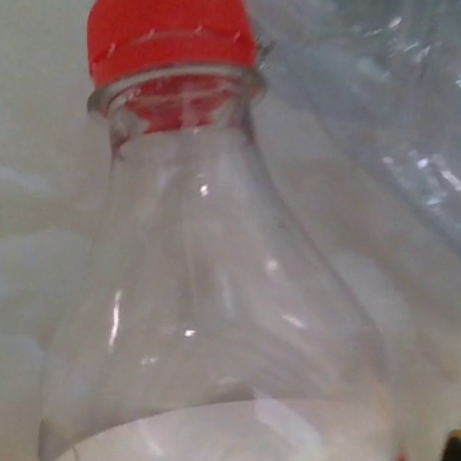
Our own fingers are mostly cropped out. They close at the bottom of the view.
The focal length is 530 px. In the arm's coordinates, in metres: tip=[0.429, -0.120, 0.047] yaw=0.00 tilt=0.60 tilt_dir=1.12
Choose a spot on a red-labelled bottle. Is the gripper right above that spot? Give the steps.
Red-labelled bottle: pixel (221, 440)
Spot straight below the gripper: (212, 452)
Offset right in the image: about -0.007 m
Offset up in the image: about 0.009 m
Image right, in the arm's axes = (cos(yaw), sin(yaw)) = (cos(0.00), sin(0.00)) = (1.000, 0.000)
Image up, in the arm's axes = (-sin(yaw), cos(yaw)) = (0.000, 1.000)
Move = offset right * image right + offset up * image up = -0.007 * (1.000, 0.000) + 0.009 * (0.000, 1.000) = (-0.007, 0.009) m
New position = tip + move = (0.429, -0.120) + (-0.007, 0.009) = (0.422, -0.111) m
Distance to move = sqrt((-0.007)^2 + 0.009^2) = 0.011 m
Lined up (within 0.02 m)? 0.011 < 0.02, so yes
